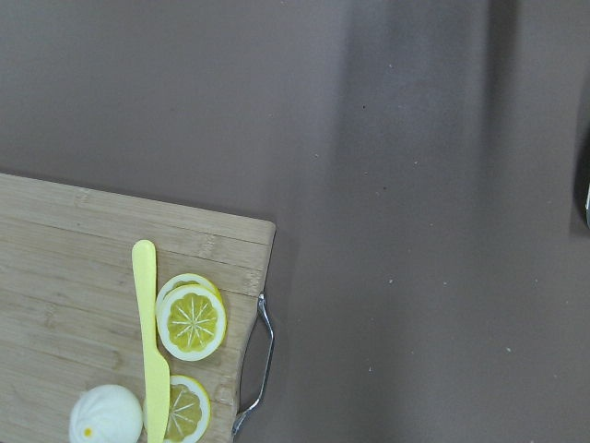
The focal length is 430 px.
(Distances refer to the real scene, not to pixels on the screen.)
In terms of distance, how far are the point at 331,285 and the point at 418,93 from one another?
0.604ft

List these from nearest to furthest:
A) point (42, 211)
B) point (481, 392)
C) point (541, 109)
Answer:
point (481, 392), point (541, 109), point (42, 211)

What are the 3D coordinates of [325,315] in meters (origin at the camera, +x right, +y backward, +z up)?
(0.025, -0.361, -0.081)

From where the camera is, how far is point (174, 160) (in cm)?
40.6

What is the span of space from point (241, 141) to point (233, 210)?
6.5 cm

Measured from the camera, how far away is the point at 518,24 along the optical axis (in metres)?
0.367

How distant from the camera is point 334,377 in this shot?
353 millimetres

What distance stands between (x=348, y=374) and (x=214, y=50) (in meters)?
0.323

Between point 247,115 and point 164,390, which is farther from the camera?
point 247,115

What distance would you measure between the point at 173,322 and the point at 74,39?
1.047 ft

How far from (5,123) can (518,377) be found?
21.29 inches

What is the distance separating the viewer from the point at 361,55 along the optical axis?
0.388 metres

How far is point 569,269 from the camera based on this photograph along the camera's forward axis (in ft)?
1.095

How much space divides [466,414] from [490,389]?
27mm

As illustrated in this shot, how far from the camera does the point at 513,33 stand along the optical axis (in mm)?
367

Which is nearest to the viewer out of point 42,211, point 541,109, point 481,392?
point 481,392

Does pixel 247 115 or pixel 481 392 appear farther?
pixel 247 115

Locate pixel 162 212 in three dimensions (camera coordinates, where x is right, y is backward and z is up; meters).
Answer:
(-0.120, -0.383, 0.007)

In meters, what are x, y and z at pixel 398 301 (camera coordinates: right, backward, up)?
(0.085, -0.353, -0.067)

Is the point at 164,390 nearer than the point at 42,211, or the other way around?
the point at 164,390

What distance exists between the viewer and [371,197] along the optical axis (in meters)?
0.369

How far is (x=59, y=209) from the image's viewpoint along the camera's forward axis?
0.401 metres

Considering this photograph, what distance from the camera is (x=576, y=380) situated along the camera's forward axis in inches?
12.69
